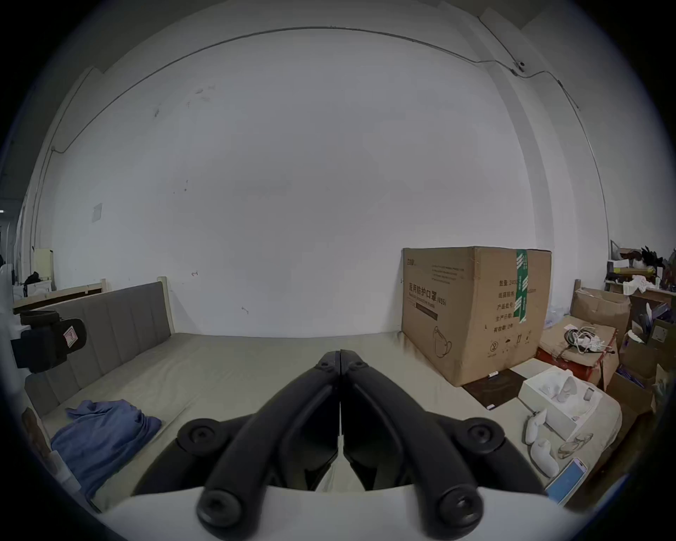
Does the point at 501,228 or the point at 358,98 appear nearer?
the point at 358,98

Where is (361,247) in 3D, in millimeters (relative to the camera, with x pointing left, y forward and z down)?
(-130, 1093, -131)

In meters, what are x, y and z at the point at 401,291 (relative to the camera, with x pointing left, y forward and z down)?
(-0.374, 1.133, 0.121)

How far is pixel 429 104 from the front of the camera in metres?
1.013

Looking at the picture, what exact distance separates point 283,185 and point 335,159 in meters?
0.331

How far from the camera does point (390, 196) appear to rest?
42.36 inches

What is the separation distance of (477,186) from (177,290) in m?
2.131

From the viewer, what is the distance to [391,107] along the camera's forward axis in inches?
39.98

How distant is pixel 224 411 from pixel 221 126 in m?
1.536

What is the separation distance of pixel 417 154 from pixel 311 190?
27.77 inches

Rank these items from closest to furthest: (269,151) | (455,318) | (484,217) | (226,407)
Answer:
(226,407)
(455,318)
(269,151)
(484,217)

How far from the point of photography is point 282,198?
1.036 meters

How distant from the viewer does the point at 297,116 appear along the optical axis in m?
0.991

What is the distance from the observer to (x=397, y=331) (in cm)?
111.7

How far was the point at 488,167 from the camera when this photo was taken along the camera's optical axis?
107.8cm

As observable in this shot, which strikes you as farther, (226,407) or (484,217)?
(484,217)

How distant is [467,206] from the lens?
109.9cm

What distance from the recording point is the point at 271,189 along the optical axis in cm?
102.6

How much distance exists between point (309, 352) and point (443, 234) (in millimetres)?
1018

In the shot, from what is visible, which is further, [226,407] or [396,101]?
[396,101]

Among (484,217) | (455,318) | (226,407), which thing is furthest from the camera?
(484,217)

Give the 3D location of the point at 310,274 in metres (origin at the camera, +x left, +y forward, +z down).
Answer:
(0.152, 1.084, 0.022)

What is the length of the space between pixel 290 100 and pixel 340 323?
1.458 m
